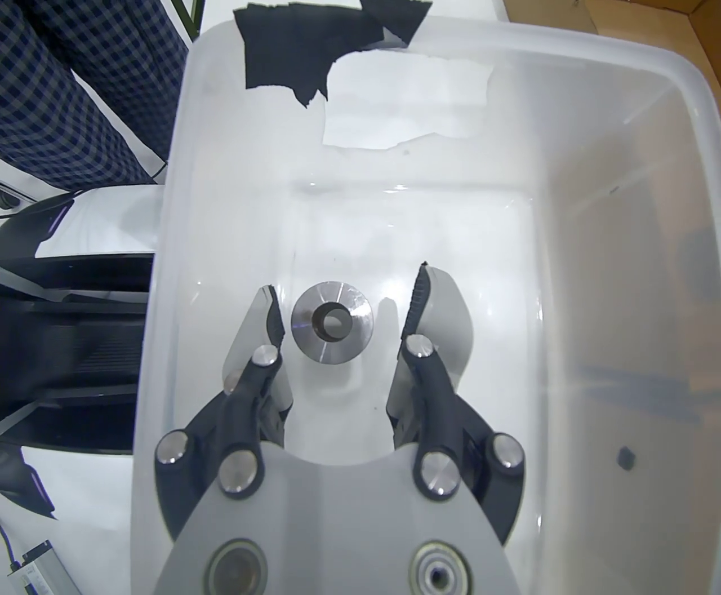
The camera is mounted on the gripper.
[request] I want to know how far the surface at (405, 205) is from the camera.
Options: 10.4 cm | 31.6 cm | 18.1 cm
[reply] 18.1 cm
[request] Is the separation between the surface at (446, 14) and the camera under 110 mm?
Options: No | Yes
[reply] No
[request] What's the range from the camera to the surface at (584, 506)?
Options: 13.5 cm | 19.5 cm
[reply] 13.5 cm
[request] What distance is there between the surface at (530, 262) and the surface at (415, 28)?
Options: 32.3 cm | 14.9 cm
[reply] 14.9 cm
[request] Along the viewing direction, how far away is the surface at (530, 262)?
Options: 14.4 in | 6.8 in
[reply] 6.8 in
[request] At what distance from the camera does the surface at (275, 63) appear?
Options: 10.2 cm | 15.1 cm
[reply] 10.2 cm
